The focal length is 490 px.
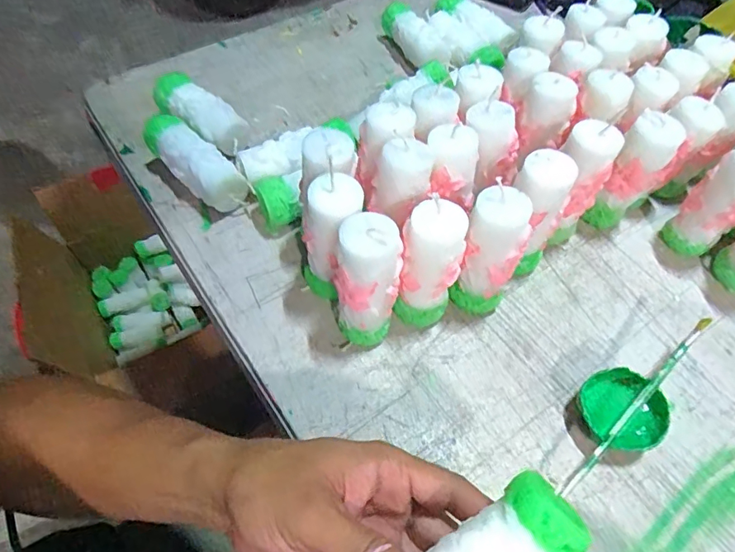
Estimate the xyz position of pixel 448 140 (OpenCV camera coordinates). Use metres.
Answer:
(0.057, -0.097, 0.348)

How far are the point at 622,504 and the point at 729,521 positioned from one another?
0.067 metres

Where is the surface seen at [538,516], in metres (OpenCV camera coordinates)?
(0.073, 0.103, 0.209)

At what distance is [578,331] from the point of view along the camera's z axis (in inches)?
15.12

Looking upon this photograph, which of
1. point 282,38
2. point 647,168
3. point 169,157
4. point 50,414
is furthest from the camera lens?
point 282,38

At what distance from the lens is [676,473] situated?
1.069 ft

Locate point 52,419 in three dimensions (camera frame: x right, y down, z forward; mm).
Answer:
(-213, 97, 330)

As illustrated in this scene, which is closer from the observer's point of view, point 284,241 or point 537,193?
point 537,193

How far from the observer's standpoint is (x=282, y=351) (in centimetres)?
37.1

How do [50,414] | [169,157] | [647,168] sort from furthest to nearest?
[169,157]
[647,168]
[50,414]

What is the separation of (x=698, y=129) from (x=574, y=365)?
0.218 metres

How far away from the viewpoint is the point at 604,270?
0.419 m

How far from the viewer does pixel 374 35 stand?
61.8 centimetres

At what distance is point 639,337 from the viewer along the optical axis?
386mm

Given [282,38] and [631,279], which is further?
[282,38]

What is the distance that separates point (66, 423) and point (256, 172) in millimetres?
239

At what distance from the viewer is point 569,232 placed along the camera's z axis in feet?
1.388

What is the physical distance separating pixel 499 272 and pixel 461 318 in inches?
2.33

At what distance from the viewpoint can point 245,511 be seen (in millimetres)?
238

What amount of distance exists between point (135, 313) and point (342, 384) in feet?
3.235

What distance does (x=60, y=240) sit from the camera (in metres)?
1.200

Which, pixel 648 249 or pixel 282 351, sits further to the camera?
pixel 648 249

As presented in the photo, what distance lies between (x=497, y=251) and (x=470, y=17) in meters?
0.385
